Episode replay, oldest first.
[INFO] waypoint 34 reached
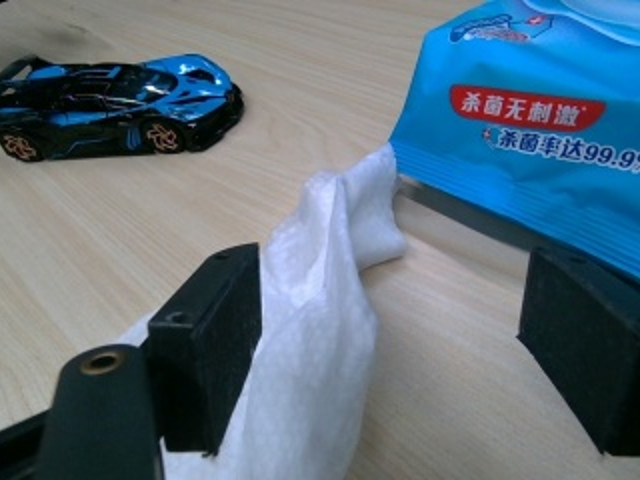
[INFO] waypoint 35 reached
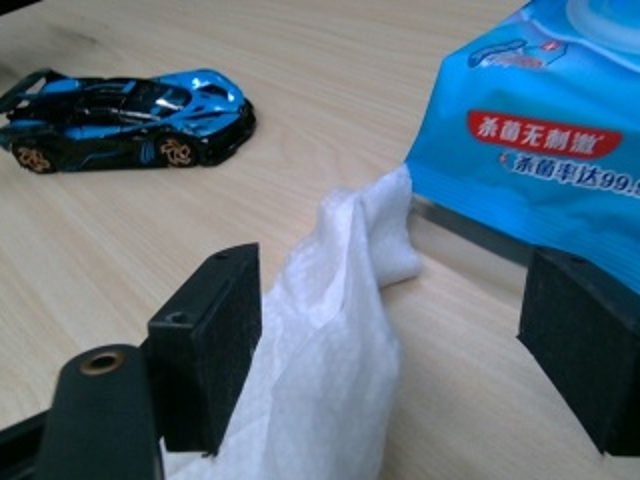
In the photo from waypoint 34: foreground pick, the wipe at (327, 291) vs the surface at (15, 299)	the wipe at (327, 291)
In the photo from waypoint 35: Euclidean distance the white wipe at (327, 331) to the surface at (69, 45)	43 centimetres
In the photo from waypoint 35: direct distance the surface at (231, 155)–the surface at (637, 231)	20 centimetres
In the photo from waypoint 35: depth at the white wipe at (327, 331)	13 centimetres
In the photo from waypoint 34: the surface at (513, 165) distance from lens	14 centimetres
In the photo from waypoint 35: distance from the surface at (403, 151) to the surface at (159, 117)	14 centimetres
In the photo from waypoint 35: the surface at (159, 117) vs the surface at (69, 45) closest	the surface at (159, 117)
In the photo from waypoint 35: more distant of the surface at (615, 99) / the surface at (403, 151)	the surface at (403, 151)
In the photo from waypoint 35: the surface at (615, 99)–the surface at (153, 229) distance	20 centimetres
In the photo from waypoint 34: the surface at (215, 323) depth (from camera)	7 centimetres
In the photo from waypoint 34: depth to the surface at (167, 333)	7 centimetres
